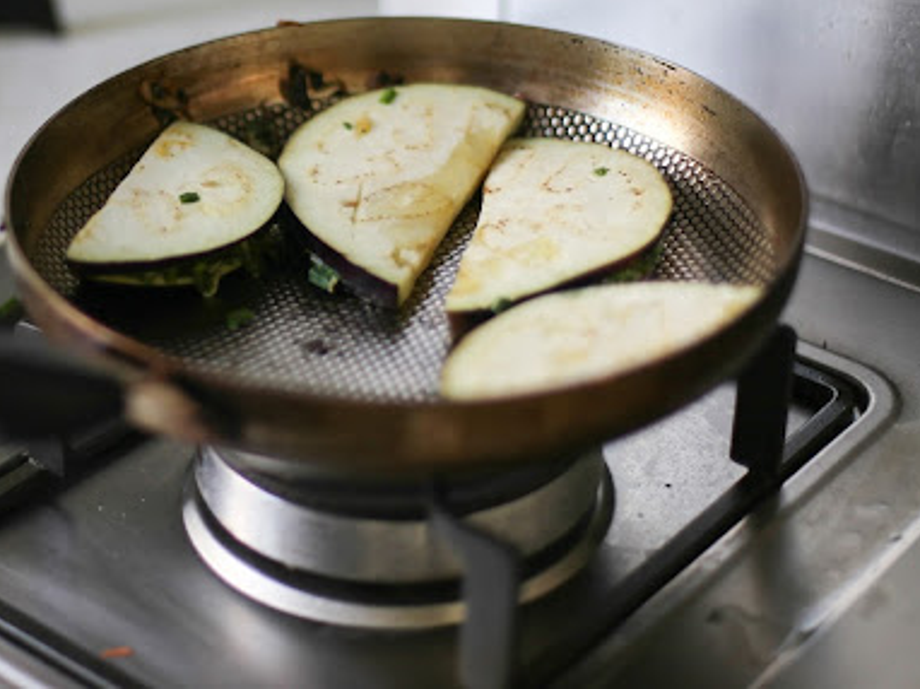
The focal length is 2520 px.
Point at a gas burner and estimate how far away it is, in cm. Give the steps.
Pixel: (386, 533)
Opposite edges: (189, 538), (608, 523)
Span in pixels = √((608 − 189)² + (538 − 523)²) = 419 px
Actual span ≈ 14.2 cm
Distance from the camera = focal length × actual span / span in pixels = 2520 × 14.2 / 419 = 85.4 cm
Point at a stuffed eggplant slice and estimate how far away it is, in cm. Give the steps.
Pixel: (588, 336)
Opposite edges: (444, 372), (759, 292)
Span in pixels = √((759 − 444)² + (372 − 292)²) = 325 px
Actual span ≈ 10.7 cm
Distance from the camera = focal length × actual span / span in pixels = 2520 × 10.7 / 325 = 83.0 cm
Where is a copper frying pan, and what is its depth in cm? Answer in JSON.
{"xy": [316, 336], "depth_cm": 90.2}
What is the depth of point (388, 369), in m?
0.88
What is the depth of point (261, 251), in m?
0.94
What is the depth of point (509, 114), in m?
0.97
